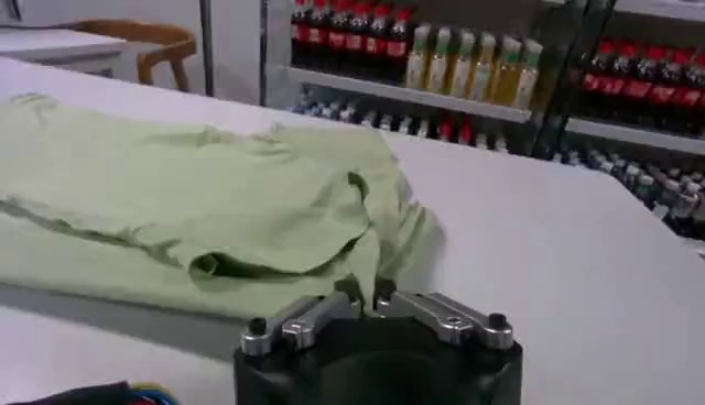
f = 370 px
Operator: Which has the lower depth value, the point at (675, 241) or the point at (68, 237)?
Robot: the point at (68, 237)
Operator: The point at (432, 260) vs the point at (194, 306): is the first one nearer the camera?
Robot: no
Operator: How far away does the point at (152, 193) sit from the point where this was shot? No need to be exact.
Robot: 357 mm
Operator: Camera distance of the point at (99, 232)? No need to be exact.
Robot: 292 mm
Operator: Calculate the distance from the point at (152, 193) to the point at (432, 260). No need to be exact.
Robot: 277 mm
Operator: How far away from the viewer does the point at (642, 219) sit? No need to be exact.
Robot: 454 mm
